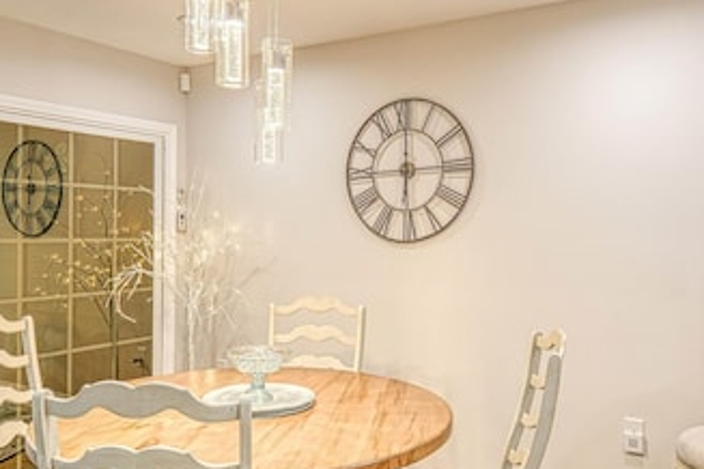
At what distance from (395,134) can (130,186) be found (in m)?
1.73

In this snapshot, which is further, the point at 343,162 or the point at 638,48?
the point at 343,162

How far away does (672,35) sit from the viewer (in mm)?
2874

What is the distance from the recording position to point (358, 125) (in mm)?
3762

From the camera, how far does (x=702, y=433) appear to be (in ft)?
7.02

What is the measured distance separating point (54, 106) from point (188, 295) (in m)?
1.38

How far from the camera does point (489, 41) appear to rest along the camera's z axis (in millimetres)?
3329

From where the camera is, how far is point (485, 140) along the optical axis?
132 inches

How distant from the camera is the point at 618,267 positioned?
3.03 meters

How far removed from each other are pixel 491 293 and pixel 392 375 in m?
0.72

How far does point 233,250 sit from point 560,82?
2181 millimetres

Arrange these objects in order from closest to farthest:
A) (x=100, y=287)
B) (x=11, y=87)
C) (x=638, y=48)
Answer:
(x=638, y=48)
(x=11, y=87)
(x=100, y=287)

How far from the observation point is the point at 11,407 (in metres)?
3.90

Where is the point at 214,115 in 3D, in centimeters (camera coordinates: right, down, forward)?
(-88, -77, 437)

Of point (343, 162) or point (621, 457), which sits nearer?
point (621, 457)

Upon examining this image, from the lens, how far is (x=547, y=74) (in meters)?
3.17

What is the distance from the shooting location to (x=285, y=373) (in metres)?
2.89

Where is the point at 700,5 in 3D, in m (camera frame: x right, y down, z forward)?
(1.46, -0.96, 2.81)

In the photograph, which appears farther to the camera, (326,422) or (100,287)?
(100,287)

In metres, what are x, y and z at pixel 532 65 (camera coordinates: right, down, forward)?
(0.86, -0.80, 3.22)

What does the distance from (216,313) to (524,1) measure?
8.33 feet

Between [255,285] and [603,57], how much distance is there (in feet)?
7.65

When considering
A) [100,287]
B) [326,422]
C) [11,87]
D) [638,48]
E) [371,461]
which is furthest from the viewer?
[100,287]
